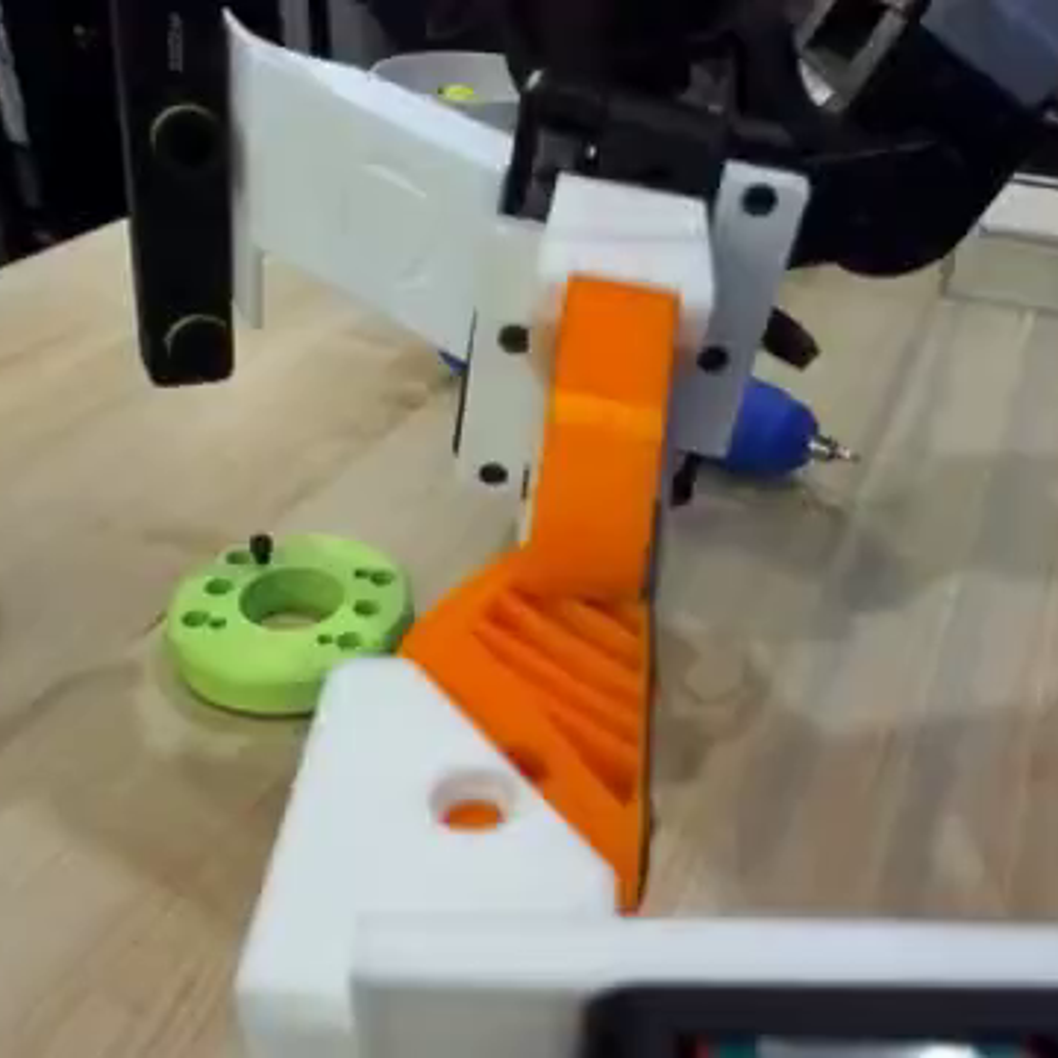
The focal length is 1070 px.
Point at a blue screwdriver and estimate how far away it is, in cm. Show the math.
Pixel: (762, 433)
Edges: (775, 477), (809, 409)
Span in the image = √((809 - 775)² + (477 - 409)²) = 76 px
True span ≈ 3.5 cm
Distance from the camera = focal length · true span / span in the image = 1070 · 3.5 / 76 = 49.3 cm
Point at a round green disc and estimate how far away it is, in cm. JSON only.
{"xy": [286, 612], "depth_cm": 42.0}
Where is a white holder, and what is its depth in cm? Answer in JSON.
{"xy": [409, 880], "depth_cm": 12.1}
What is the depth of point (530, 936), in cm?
10.4
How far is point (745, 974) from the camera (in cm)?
10.3
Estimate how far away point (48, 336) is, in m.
0.603
